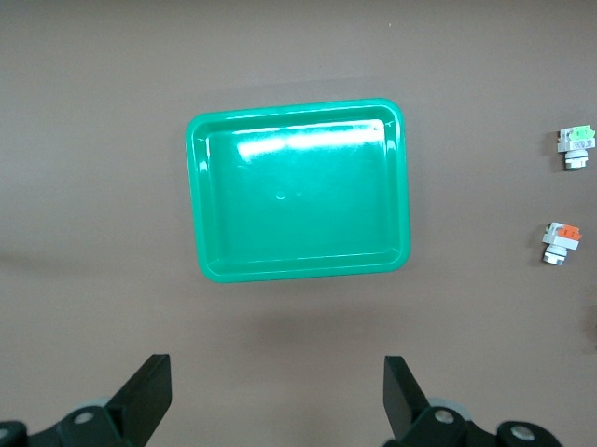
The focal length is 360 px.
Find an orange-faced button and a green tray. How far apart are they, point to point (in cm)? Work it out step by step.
Orange-faced button: pixel (559, 243), depth ≈ 55.1 cm
Green tray: pixel (298, 185), depth ≈ 58.0 cm
Difference in the image plane ≈ 41.1 cm
Depth difference = 58.0 - 55.1 = 2.9 cm
Straight-line distance = √(difference in the image plane² + depth difference²) = √(41.1² + 2.9²) = 41.2 cm
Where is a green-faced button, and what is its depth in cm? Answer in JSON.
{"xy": [578, 142], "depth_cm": 53.9}
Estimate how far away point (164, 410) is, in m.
0.142
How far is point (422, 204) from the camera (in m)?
0.576
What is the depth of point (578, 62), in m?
0.546
